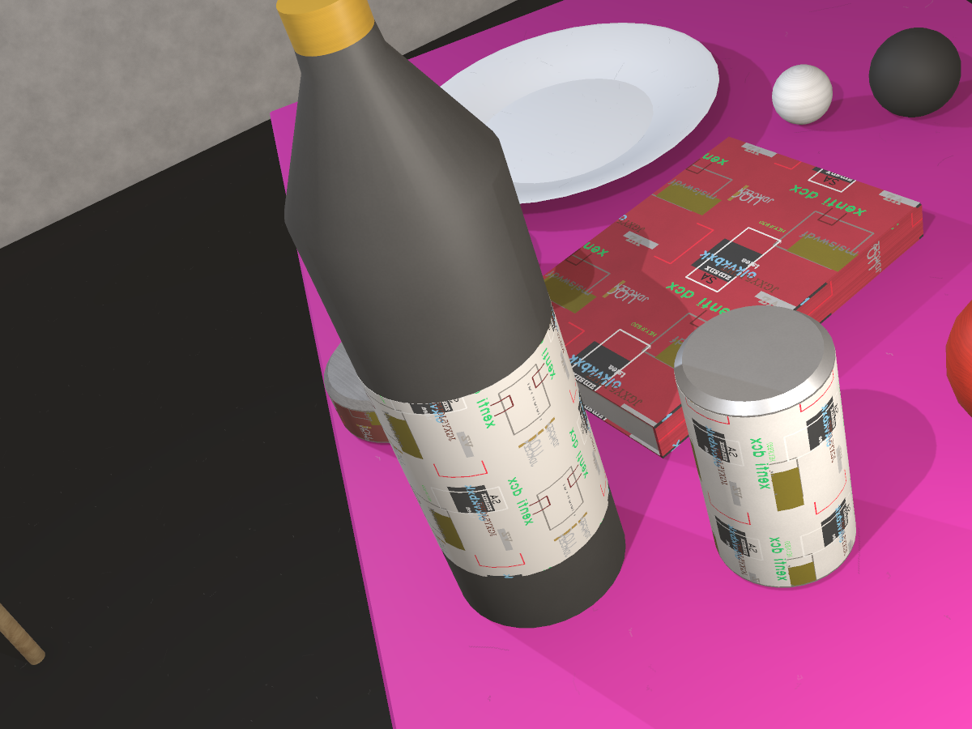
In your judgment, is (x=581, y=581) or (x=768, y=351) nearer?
(x=768, y=351)

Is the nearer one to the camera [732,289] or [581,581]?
[581,581]

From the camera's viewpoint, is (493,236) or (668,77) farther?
(668,77)

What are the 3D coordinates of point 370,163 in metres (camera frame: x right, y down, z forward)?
(-0.040, -0.070, 0.416)

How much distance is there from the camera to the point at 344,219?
42.3cm

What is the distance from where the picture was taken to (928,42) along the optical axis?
749mm

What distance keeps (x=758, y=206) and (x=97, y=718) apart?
1509 mm

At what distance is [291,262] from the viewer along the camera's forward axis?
8.707 feet

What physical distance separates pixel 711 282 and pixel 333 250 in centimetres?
31.5

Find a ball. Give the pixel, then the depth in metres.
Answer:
(914, 72), 0.748 metres

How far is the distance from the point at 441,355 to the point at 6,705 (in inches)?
68.47

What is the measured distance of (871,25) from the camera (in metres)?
0.886

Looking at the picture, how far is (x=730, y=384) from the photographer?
18.97 inches

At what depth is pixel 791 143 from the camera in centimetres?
80.4

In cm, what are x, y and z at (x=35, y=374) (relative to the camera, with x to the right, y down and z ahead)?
(-98.9, 2.2, 260.9)

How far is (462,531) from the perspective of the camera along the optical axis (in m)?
0.531

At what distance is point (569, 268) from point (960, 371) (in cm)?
25.4

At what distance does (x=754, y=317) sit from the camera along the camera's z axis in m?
0.507
